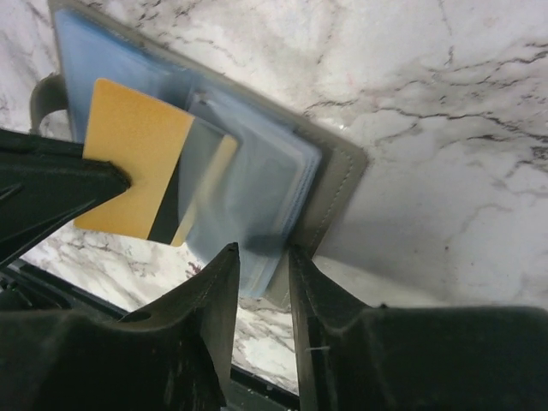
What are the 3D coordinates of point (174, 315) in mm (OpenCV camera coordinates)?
(-23, 24, 75)

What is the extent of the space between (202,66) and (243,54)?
2.1 cm

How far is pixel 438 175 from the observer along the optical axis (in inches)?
4.27

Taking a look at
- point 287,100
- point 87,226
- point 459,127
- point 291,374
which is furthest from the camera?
point 291,374

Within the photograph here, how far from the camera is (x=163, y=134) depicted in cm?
13.3

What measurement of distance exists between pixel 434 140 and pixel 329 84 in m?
0.038

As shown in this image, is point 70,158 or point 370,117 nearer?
point 370,117

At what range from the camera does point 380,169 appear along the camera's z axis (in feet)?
0.386

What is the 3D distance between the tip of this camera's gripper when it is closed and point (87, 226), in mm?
86

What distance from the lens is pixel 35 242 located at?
0.142 metres

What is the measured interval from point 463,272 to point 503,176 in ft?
0.130

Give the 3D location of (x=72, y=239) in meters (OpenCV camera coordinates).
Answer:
(-0.183, 0.028, 0.298)

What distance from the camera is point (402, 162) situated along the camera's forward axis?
112mm

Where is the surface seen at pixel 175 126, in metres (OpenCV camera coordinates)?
(-0.039, -0.032, 0.131)

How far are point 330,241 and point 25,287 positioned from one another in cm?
46.7

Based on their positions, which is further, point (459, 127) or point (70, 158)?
point (70, 158)

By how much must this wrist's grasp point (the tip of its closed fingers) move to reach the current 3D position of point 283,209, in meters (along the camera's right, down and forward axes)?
(0.009, -0.019, -0.009)

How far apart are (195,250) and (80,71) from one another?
103 mm

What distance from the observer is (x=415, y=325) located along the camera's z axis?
3.2 centimetres

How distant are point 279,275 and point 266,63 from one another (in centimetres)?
10.3

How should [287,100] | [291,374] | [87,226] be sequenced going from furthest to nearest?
[291,374]
[87,226]
[287,100]

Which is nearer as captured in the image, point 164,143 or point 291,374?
point 164,143

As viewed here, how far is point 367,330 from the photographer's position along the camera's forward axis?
3.2 centimetres

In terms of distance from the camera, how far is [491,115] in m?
0.093

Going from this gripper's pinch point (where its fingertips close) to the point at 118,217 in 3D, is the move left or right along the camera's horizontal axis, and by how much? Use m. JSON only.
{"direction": "left", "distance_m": 0.070}

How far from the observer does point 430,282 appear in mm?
131

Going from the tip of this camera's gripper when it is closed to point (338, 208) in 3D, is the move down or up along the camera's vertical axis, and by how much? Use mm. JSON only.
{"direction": "up", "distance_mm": 19}
